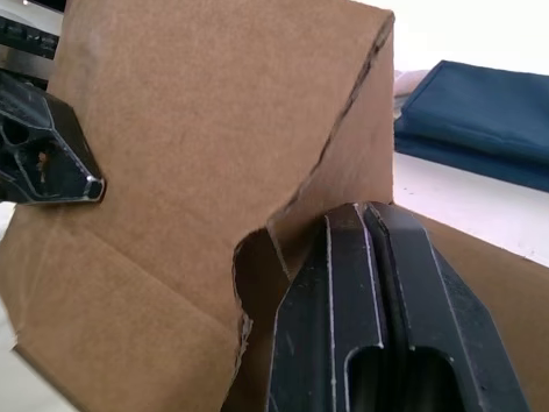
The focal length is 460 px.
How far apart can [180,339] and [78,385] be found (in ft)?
0.105

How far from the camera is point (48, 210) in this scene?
0.124 m

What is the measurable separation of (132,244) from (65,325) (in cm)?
2.8

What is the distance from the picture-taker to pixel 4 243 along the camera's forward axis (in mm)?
138

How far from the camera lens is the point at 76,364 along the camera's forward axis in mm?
109

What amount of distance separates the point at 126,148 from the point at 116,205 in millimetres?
13

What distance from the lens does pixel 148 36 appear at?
10.6 cm

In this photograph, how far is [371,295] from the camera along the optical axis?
0.064 meters

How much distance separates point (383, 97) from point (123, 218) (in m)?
0.064

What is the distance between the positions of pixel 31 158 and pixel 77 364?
54 mm

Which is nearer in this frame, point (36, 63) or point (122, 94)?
point (122, 94)

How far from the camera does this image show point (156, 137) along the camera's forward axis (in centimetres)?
10.3

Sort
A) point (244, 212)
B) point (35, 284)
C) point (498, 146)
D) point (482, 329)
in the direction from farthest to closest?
point (498, 146)
point (35, 284)
point (244, 212)
point (482, 329)

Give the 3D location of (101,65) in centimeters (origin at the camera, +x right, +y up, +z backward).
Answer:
(-4.3, 3.5, -11.4)

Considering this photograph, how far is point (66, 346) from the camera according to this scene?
0.365 feet

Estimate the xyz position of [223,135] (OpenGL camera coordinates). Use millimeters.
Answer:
(-10, 14, -93)

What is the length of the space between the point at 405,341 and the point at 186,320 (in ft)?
0.165

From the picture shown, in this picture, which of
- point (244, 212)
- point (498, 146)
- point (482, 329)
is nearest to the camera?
point (482, 329)

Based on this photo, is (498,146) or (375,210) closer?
(375,210)

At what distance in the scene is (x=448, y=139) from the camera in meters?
0.500

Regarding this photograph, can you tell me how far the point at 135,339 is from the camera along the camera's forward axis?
0.101 metres

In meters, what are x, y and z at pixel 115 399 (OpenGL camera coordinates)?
(-0.035, -0.042, -0.102)
